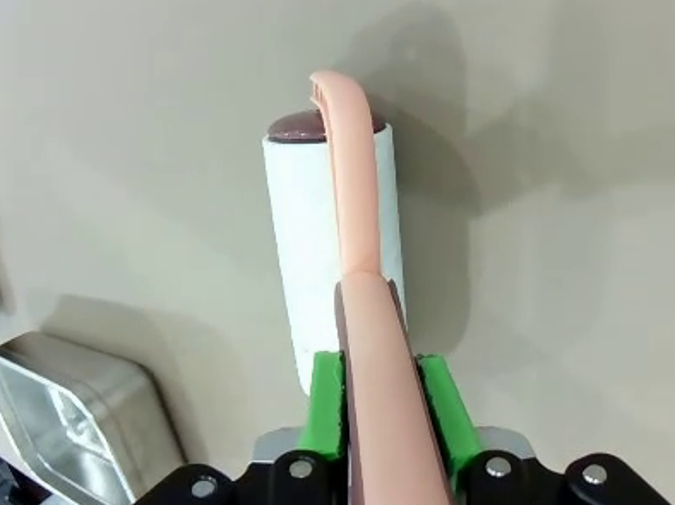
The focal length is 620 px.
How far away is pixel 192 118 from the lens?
27.2cm

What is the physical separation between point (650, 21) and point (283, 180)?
121mm

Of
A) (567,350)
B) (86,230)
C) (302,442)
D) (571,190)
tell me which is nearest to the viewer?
(302,442)

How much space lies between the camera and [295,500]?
99mm

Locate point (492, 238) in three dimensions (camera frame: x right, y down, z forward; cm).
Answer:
(5.5, -0.5, 21.4)

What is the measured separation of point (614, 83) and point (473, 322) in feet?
0.347

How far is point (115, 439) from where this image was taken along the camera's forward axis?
1.113 ft

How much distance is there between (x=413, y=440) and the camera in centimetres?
11.4

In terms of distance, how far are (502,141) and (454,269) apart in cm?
5.4

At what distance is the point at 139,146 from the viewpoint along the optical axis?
302 millimetres

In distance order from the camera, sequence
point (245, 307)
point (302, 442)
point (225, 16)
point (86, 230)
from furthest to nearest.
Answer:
point (86, 230) > point (245, 307) > point (225, 16) > point (302, 442)

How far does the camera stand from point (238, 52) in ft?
0.796

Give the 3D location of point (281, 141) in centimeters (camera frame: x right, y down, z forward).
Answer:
(-1.7, -3.4, 18.6)

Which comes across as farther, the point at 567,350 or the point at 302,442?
the point at 567,350

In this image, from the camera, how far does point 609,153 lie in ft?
0.585

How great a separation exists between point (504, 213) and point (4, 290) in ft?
1.460

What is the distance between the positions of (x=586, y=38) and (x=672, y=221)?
64mm

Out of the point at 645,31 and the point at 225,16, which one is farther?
the point at 225,16

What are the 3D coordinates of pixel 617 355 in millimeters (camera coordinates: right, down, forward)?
(99, 38, 204)

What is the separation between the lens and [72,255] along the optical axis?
38.4cm

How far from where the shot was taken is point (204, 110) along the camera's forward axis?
0.266 m

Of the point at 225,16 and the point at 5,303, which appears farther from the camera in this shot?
the point at 5,303

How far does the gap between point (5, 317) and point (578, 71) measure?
1.693 ft
